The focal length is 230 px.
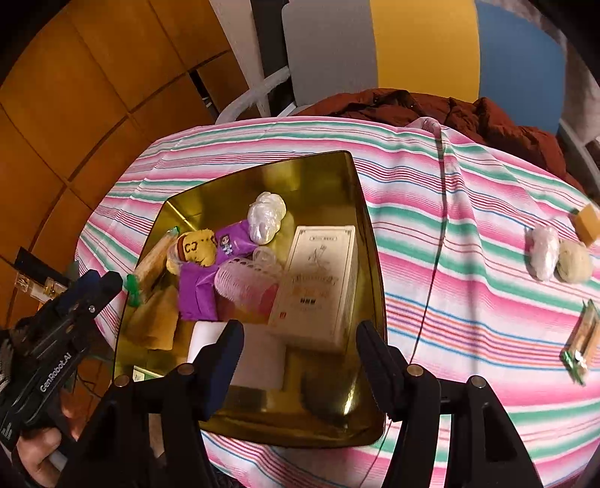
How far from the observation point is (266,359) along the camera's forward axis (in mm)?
175

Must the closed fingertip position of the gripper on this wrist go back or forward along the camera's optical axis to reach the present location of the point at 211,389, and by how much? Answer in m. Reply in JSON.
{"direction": "back", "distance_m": 0.060}

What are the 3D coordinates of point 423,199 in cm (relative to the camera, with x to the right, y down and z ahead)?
(14.6, -7.5, 23.7)

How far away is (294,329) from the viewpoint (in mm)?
150

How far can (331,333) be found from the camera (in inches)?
5.60

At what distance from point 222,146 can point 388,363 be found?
492 millimetres

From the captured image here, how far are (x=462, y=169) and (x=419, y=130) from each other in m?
0.116

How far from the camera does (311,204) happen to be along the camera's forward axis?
10.93 inches

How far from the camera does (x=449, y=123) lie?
46.4 cm

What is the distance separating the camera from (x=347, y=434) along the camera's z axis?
14.4 centimetres

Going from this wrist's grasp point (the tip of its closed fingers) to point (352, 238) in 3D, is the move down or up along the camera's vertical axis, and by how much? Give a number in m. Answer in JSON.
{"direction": "up", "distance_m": 0.055}

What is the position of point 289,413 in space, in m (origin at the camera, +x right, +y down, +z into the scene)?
(-0.008, 0.129, 0.169)

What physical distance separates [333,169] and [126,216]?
489 mm

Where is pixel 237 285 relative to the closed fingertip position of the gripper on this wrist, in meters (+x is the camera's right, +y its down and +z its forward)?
(-0.056, -0.016, 0.074)

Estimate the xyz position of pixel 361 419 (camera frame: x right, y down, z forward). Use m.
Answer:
(0.051, 0.127, 0.153)

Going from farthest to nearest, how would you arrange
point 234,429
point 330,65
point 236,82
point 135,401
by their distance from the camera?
point 236,82 → point 330,65 → point 234,429 → point 135,401

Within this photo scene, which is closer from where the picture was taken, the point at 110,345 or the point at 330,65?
the point at 110,345

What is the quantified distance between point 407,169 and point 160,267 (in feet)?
1.097

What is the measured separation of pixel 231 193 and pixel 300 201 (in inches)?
3.83

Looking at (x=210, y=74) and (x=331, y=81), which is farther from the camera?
(x=210, y=74)

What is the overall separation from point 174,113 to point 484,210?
3.907 feet

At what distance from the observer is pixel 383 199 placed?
25.7 centimetres

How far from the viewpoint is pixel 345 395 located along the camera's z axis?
167 millimetres

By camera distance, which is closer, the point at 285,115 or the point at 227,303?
the point at 227,303

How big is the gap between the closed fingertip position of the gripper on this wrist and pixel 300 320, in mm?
23

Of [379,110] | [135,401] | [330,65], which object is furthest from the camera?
[330,65]

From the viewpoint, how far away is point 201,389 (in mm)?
68
